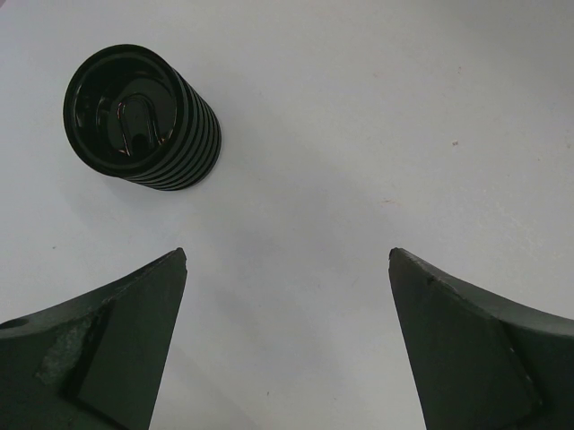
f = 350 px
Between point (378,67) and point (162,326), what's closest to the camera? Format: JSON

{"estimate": "point (162,326)"}

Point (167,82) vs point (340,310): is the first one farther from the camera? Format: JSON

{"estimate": false}

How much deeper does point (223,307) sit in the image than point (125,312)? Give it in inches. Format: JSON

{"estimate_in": 8.5}

